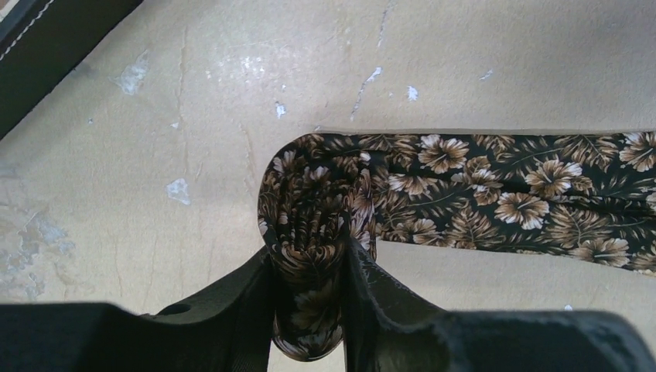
> i need the depth for the fabric at x=515, y=194
Measure in mm. Digits only.
172
> sideways offset the fabric at x=515, y=194 vs gripper
Measure in mm. Digits only. Count right as positive.
103
